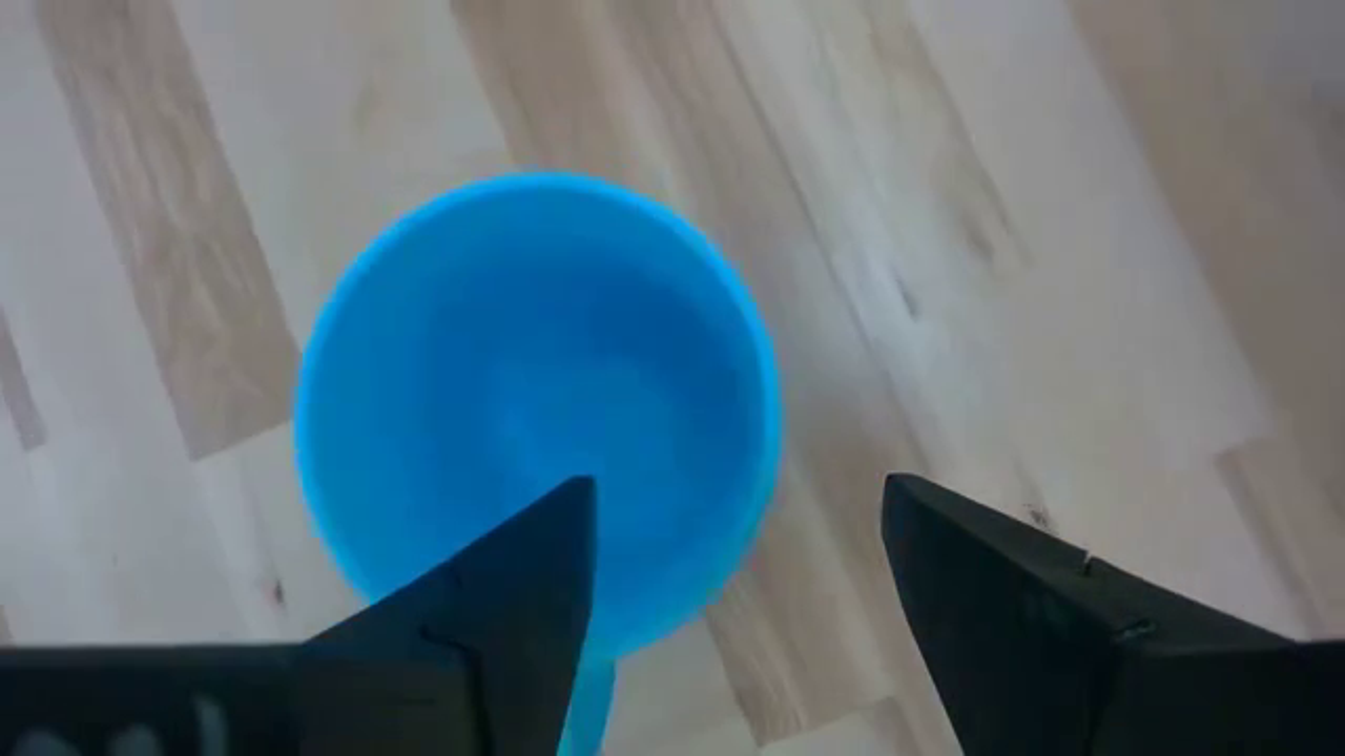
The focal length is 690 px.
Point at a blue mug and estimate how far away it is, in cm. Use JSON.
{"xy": [539, 349], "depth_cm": 19.3}
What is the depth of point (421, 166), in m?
0.218
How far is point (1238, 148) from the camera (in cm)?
20.0
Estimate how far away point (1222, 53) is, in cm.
20.2
